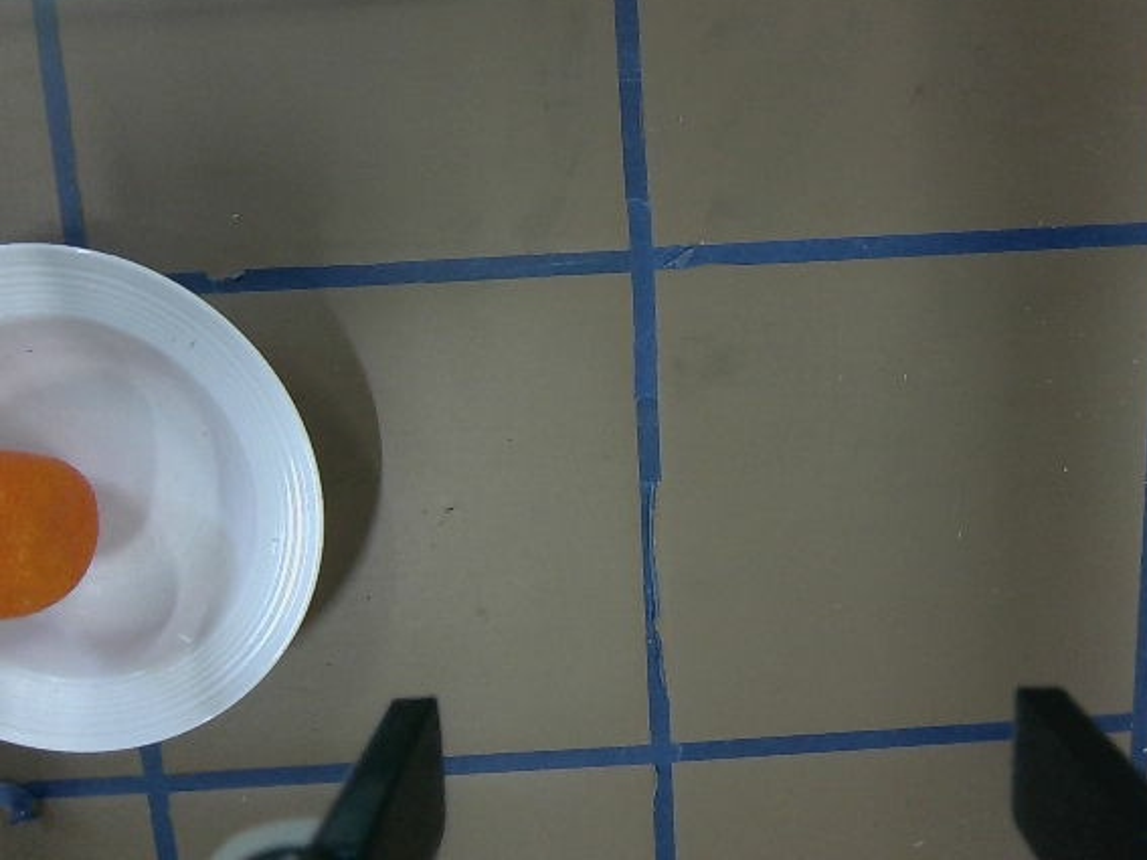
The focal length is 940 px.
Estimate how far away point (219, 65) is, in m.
0.397
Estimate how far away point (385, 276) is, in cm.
41.4
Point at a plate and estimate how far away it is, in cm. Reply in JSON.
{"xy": [128, 383], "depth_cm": 40.9}
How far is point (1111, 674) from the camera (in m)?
0.460
